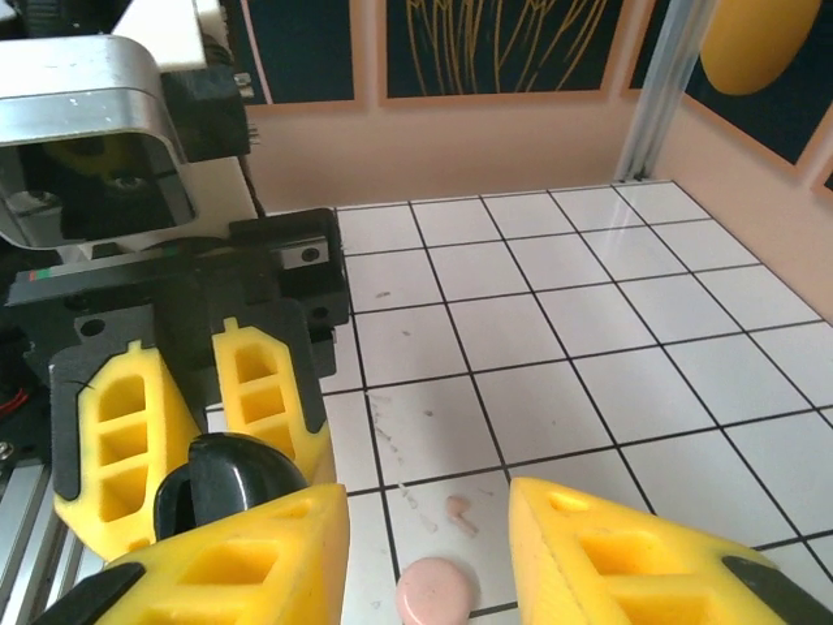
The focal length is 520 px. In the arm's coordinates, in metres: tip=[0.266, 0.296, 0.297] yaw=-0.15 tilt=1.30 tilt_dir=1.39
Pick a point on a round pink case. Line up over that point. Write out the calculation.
Round pink case: at (435, 593)
Going straight down, the gripper lands: below the image
Gap right in the image ≈ 0.026 m
Gap up in the image ≈ 0.081 m
Image right, in the arm's axes = (cos(yaw), sin(yaw)) = (cos(-0.15), sin(-0.15)) = (0.989, -0.149)
Image up, in the arm's axes = (-sin(yaw), cos(yaw)) = (0.149, 0.989)
Move = gap right · image right + gap up · image up = 0.026 · (0.989, -0.149) + 0.081 · (0.149, 0.989) = (0.038, 0.076) m
Goal = tip + move = (0.266, 0.296) + (0.038, 0.076) = (0.304, 0.372) m
Distance to move = √(0.038² + 0.076²) = 0.085 m
Already lined up (within 0.02 m)? 0.085 ≥ 0.02, so no
